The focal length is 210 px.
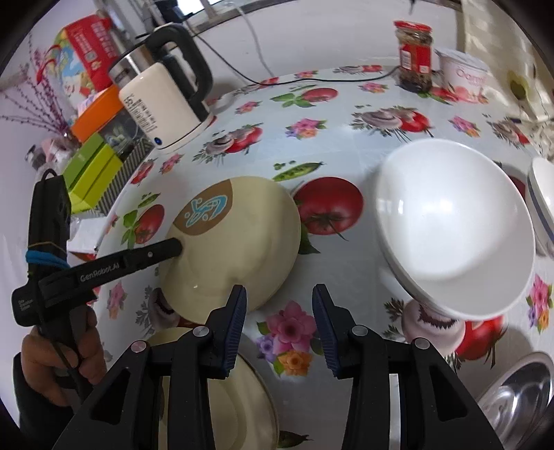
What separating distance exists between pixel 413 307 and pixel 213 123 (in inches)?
17.13

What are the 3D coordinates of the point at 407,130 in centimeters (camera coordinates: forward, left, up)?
(20.8, -16.5, 13.3)

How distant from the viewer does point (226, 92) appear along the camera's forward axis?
49.2 cm

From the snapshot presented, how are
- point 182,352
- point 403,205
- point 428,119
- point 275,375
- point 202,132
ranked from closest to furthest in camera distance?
point 182,352
point 403,205
point 275,375
point 428,119
point 202,132

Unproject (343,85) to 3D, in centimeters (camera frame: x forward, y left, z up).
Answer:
(31.0, -12.5, 27.8)

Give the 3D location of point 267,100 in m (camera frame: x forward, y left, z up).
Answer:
(0.353, 0.019, 0.261)

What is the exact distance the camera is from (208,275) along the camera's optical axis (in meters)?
0.18

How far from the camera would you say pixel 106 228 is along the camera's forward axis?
1.102 feet

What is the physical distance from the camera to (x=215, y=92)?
0.49m

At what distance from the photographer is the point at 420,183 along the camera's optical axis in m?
0.11

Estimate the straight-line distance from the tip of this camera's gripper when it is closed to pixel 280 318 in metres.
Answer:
0.04

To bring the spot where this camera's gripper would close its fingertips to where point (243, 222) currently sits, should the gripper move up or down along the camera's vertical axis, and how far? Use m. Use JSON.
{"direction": "up", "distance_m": 0.048}

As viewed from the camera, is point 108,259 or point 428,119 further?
point 428,119

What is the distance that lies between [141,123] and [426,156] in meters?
0.44

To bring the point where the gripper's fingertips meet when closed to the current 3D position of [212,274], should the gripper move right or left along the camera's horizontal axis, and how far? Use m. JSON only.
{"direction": "left", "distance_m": 0.057}

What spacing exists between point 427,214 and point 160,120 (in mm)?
419

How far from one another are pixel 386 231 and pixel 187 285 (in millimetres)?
165

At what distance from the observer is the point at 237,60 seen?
410 mm

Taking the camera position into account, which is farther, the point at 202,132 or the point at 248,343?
the point at 202,132

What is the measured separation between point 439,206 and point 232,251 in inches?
6.72

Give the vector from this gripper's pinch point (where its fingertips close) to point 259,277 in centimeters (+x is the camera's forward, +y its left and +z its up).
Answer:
(3.5, 1.4, 0.4)

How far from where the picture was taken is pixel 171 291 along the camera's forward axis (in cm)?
17.4

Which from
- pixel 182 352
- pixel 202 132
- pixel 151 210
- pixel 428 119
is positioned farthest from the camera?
pixel 202 132

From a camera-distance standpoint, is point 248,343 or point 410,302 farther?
point 248,343

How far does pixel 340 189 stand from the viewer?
194 millimetres

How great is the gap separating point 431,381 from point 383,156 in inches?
8.41

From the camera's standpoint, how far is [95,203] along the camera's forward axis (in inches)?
13.95
